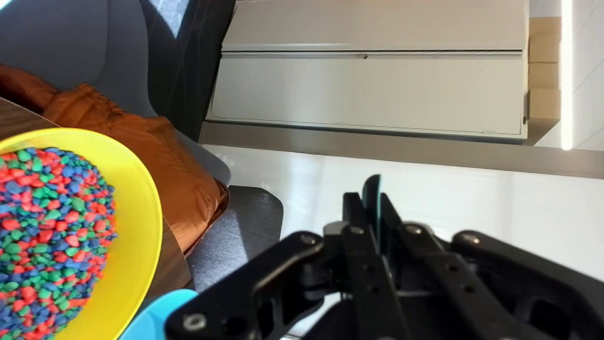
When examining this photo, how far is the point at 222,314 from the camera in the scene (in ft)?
0.281

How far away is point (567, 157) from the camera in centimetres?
175.5

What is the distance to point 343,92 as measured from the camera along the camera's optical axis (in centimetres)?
210.3

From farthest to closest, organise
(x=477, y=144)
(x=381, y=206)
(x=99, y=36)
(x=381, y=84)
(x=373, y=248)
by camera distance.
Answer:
(x=381, y=84), (x=477, y=144), (x=99, y=36), (x=381, y=206), (x=373, y=248)

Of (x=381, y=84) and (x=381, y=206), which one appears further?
(x=381, y=84)

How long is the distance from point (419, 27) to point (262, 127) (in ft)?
3.770

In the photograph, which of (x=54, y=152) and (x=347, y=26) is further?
(x=347, y=26)

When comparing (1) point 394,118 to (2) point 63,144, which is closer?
(2) point 63,144

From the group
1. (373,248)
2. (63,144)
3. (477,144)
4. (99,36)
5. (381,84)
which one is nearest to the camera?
(373,248)

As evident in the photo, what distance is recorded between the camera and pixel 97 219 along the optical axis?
0.283 meters

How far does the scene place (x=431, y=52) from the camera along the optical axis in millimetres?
2067

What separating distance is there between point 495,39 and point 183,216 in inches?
80.45

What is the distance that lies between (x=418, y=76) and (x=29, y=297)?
82.73 inches

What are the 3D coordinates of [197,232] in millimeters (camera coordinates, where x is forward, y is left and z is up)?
(855, 263, -148)

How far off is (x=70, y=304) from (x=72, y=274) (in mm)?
30

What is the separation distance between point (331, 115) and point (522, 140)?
1043 mm

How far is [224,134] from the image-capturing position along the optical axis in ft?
7.237

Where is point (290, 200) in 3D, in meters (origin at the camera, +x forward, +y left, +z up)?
(1.941, 0.077, -0.160)

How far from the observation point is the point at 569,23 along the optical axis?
7.484ft

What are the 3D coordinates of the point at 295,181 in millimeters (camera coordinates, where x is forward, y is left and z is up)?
(1978, 51, -53)

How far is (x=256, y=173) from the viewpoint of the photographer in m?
2.062

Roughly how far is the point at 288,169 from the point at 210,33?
0.988 m

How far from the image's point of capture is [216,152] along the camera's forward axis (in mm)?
2154
